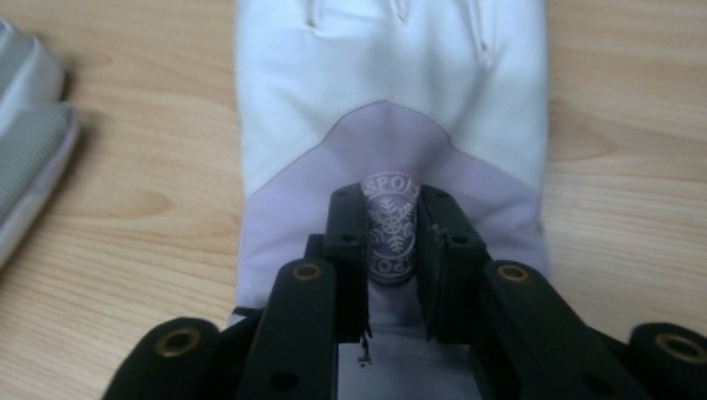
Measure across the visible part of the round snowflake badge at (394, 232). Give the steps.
Physical size ≈ 2.8 cm
Endpoints: (389, 172), (399, 284)
Apparent size = sqrt((399 - 389)^2 + (284 - 172)^2) = 112 px
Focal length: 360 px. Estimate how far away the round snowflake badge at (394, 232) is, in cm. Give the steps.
Distance from the camera = focal length * physical size / apparent size = 360 * 2.8 / 112 = 9.0 cm
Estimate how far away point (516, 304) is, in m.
0.06
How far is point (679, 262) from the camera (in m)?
0.12
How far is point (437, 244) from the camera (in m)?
0.08
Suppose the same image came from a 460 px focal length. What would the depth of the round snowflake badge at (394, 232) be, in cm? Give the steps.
Distance from the camera = focal length * physical size / apparent size = 460 * 2.8 / 112 = 11.5 cm
